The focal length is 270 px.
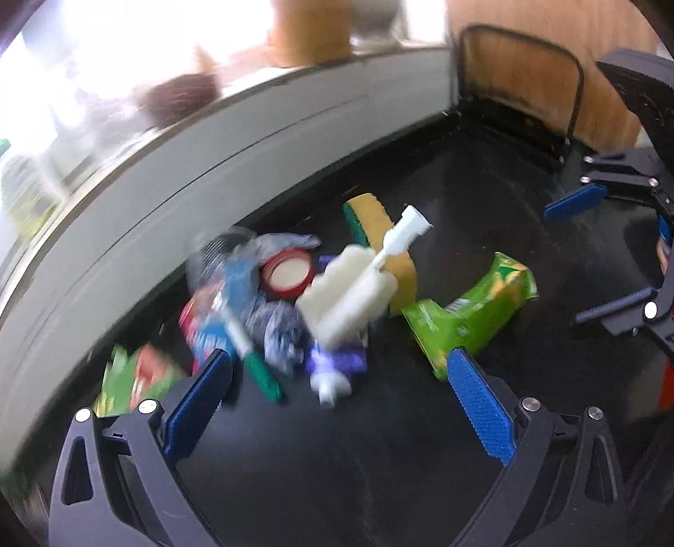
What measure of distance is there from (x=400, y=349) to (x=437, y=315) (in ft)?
0.17

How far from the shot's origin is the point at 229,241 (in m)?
0.26

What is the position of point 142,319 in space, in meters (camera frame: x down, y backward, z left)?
(0.053, -0.243, 0.223)

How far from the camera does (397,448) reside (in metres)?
0.16

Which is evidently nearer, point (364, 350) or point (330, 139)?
point (364, 350)

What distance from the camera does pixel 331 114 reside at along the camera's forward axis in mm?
283

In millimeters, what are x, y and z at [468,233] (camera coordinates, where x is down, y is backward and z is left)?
(-44, -267, -145)

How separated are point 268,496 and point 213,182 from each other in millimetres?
290

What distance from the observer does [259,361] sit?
0.20 metres

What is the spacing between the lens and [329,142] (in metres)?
0.31

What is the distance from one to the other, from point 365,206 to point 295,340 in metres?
0.12

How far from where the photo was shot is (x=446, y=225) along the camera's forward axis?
27.7 centimetres

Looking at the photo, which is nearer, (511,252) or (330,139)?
(511,252)

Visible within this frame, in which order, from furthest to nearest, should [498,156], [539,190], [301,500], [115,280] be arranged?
1. [498,156]
2. [539,190]
3. [115,280]
4. [301,500]

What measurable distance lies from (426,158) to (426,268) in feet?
0.70

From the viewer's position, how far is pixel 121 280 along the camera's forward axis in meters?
0.22

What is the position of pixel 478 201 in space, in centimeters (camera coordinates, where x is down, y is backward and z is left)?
(-9.2, -29.5, -17.9)

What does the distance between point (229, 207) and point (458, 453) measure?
316 mm

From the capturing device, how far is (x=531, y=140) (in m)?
0.35

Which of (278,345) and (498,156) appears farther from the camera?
(498,156)

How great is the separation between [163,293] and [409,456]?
0.937ft

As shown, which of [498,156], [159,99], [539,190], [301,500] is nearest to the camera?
[301,500]

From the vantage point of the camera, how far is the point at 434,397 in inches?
7.01
